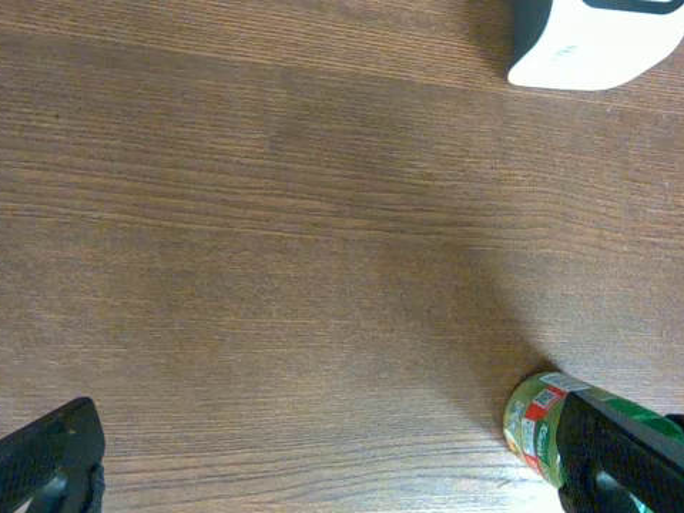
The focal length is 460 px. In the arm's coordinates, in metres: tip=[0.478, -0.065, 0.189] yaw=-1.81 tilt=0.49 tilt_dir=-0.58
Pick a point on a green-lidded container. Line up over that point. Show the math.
Green-lidded container: pixel (539, 396)
Where the gripper would land: (274, 311)
Gap right in the picture ~ 0.166 m
Gap up in the picture ~ -0.053 m
Picture right, in the arm's axes = (cos(yaw), sin(yaw)) = (cos(-1.81), sin(-1.81)) = (-0.237, -0.972)
Picture up, in the arm's axes = (-sin(yaw), cos(yaw)) = (0.972, -0.237)
Move = gap right * picture right + gap up * picture up = 0.166 * (-0.237, -0.972) + (-0.053) * (0.972, -0.237) = (-0.091, -0.149) m
New position = tip + move = (0.478, -0.065) + (-0.091, -0.149) = (0.387, -0.214) m
Distance to move = sqrt((-0.091)**2 + (-0.149)**2) = 0.175 m
Already lined up (within 0.02 m)? 0.175 >= 0.02, so no
